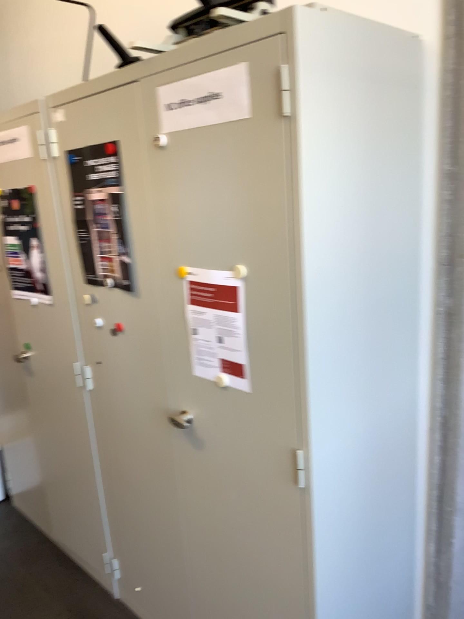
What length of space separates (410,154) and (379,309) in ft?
1.28

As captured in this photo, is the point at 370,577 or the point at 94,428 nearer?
the point at 370,577

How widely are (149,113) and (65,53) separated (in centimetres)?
149

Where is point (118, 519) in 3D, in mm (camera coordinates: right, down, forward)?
(-436, 841, 1998)

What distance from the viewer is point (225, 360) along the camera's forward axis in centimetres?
123

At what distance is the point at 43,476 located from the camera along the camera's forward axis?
96.9 inches

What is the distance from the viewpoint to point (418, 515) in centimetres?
157

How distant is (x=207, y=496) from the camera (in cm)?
150

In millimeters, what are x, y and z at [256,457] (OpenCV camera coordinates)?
(63, 386, 1290)

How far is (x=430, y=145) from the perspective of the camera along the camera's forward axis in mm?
1319

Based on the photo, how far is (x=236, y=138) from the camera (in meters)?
1.08

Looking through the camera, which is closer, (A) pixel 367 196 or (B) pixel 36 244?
(A) pixel 367 196

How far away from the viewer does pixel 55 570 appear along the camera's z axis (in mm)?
2246

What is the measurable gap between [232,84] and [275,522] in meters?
1.04

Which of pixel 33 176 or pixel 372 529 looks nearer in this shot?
pixel 372 529

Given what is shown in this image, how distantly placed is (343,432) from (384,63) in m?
0.84

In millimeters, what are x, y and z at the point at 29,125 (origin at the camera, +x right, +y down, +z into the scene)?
(-709, -620, 1810)

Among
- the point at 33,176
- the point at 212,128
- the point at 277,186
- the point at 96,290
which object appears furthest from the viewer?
the point at 33,176

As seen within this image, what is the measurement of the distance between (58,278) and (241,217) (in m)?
1.00

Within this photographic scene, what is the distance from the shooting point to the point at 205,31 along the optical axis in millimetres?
1443

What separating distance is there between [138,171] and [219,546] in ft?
3.60

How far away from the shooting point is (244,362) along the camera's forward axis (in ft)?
3.92

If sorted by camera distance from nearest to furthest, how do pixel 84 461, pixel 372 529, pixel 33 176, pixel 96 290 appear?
pixel 372 529 < pixel 96 290 < pixel 33 176 < pixel 84 461
